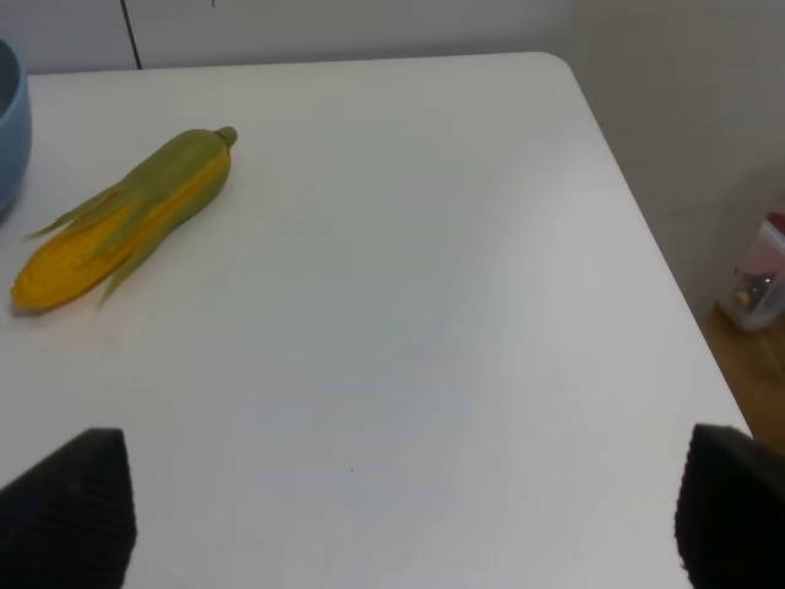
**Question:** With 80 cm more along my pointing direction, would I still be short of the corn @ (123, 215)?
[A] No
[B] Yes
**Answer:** [A] No

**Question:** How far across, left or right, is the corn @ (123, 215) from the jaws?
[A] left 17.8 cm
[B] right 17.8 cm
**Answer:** [A] left 17.8 cm

